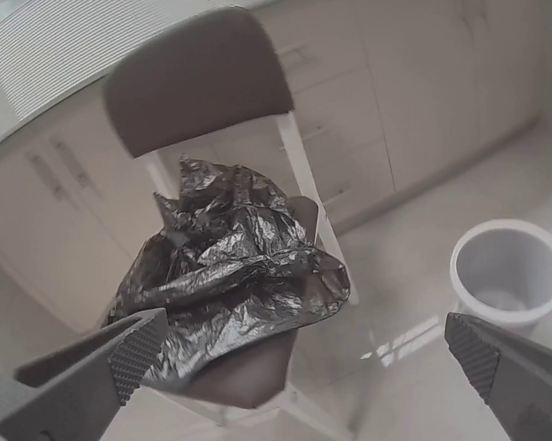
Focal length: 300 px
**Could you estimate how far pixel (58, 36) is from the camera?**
69.0 cm

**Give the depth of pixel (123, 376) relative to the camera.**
7.7 cm

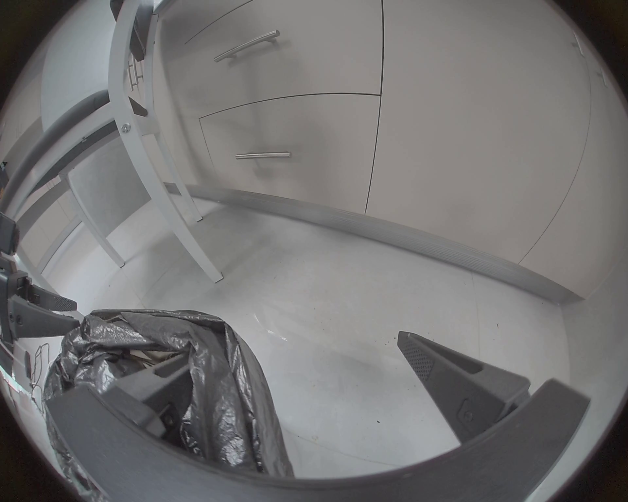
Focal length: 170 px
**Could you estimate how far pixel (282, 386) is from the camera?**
22.7 cm

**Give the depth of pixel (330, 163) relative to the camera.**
29.7 cm

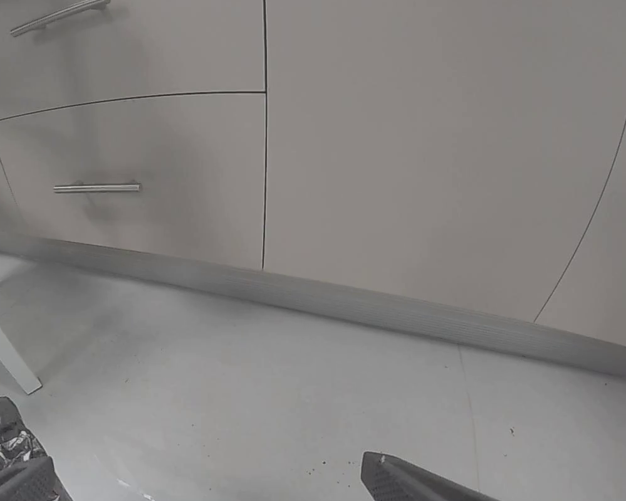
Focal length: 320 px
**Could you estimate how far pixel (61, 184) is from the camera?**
38.5 cm

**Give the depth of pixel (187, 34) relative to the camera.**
28.4 cm

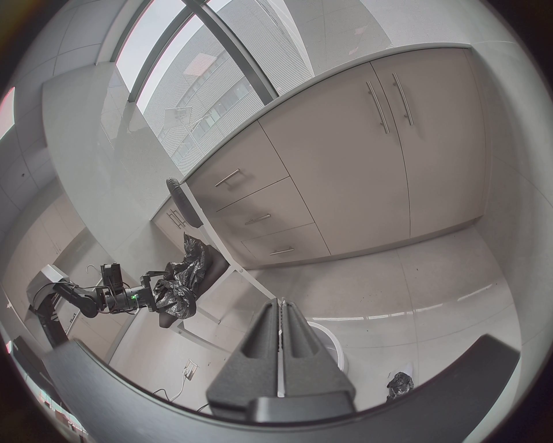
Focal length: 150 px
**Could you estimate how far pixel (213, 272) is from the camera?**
52.1 cm

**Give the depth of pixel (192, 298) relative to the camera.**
41.8 cm

